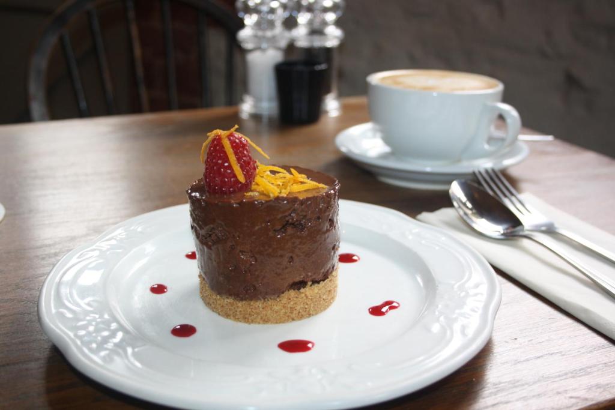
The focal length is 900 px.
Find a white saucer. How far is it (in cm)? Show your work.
Location: (411, 170)
Opposite edges: (337, 146), (523, 159)
Size in pixels = √((523 − 337)² + (159 − 146)²) = 186 px
Physical size ≈ 14.0 cm
Depth = focal length × physical size ÷ size in pixels = 900 × 14.0 ÷ 186 = 67.7 cm
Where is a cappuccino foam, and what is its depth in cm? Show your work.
Location: (438, 81)
Opposite edges: (377, 80), (497, 82)
Size in pixels = √((497 − 377)² + (82 − 80)²) = 120 px
Physical size ≈ 9.6 cm
Depth = focal length × physical size ÷ size in pixels = 900 × 9.6 ÷ 120 = 72.0 cm
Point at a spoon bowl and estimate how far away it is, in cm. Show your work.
Location: (484, 211)
Opposite edges: (451, 186), (517, 235)
Size in pixels = √((517 − 451)² + (235 − 186)²) = 82 px
Physical size ≈ 5.4 cm
Depth = focal length × physical size ÷ size in pixels = 900 × 5.4 ÷ 82 = 59.3 cm
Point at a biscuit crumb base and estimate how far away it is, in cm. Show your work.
Location: (274, 305)
Opposite edges: (208, 307), (334, 299)
Size in pixels = √((334 − 208)² + (307 − 299)²) = 126 px
Physical size ≈ 7.0 cm
Depth = focal length × physical size ÷ size in pixels = 900 × 7.0 ÷ 126 = 50.0 cm
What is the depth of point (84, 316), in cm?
46.3
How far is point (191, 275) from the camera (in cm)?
53.5
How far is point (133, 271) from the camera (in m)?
0.53
